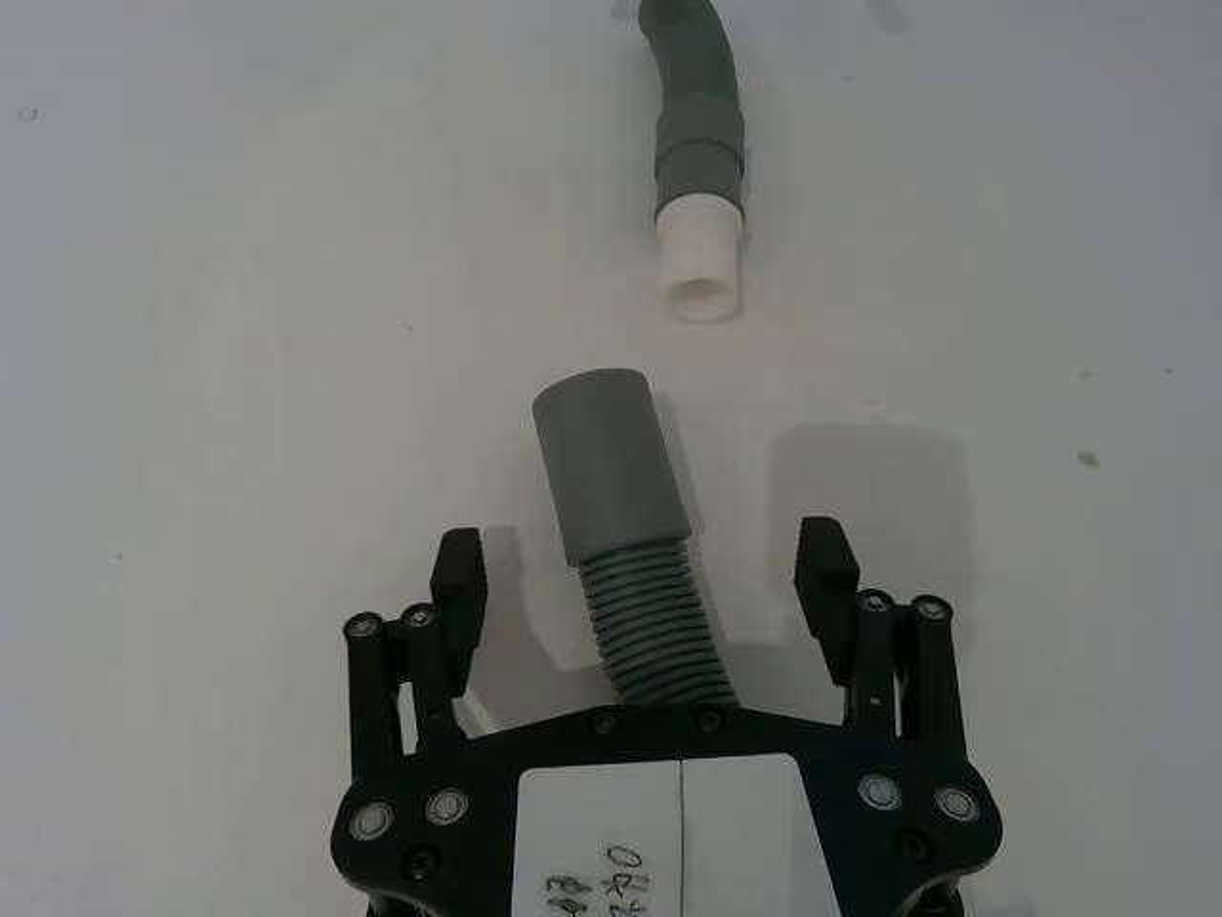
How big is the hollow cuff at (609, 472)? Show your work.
Physical size ≈ 4.0 cm
Opposite edges: (583, 373), (628, 545)
Apparent size = √((628 - 583)² + (545 - 373)²) = 178 px
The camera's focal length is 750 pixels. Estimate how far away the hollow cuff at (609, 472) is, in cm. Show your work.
Distance from the camera = focal length · physical size / apparent size = 750 · 4.0 / 178 = 16.9 cm
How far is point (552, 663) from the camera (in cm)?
16.2
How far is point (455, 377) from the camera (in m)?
0.19
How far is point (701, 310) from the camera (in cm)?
19.9
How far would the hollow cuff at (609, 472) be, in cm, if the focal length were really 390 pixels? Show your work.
Distance from the camera = focal length · physical size / apparent size = 390 · 4.0 / 178 = 8.8 cm
